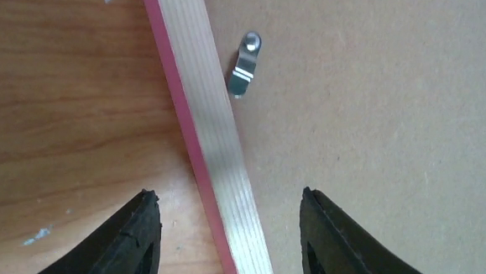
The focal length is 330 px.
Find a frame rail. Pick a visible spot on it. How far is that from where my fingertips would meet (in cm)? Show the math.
Where the fingertips would meet: at (230, 211), depth ≈ 9.5 cm
Frame rail: at (202, 107), depth ≈ 10.7 cm
Forward = object depth - fingertip depth = 10.7 - 9.5 = 1.2 cm
Right of the fingertips ≈ -0.9 cm
Down from the fingertips ≈ -3.0 cm
Straight-line distance = √(forward² + right² + down²) = √(1.2² + (-0.9)² + (-3.0)²) = 3.4 cm
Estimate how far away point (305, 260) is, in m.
0.09
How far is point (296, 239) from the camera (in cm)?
13.7
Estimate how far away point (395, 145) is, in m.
0.16
